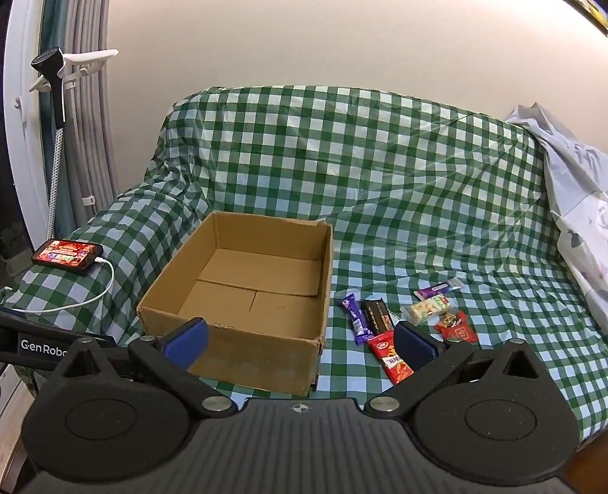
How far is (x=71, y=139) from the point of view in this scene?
62.7 centimetres

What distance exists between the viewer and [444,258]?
29.26 inches

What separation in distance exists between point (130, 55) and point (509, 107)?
1.423 metres

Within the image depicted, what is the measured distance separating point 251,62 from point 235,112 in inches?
8.45

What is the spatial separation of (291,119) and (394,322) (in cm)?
57.7

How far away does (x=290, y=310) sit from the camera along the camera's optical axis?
0.550m

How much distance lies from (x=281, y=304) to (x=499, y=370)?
515 mm

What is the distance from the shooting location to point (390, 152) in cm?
72.2

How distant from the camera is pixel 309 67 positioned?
740 mm

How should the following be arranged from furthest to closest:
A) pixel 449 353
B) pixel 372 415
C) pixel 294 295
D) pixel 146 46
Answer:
pixel 146 46
pixel 294 295
pixel 449 353
pixel 372 415

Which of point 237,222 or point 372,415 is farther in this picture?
point 237,222

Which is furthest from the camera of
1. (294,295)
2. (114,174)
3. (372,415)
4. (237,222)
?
(114,174)

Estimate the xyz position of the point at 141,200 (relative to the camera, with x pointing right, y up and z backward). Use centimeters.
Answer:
(-40.1, 13.4, -62.3)

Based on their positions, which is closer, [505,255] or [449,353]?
[449,353]

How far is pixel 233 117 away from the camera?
0.722 m

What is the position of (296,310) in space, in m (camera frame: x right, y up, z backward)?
(-0.009, -0.110, -0.551)

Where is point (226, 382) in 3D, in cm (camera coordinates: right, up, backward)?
(-12.5, -21.2, -42.8)

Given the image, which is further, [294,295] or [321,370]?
[294,295]

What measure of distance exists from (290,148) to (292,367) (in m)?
0.573

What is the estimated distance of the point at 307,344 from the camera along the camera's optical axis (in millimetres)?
357

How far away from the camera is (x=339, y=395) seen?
422 mm

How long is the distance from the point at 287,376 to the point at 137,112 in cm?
106.2

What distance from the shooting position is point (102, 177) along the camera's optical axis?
0.902 metres
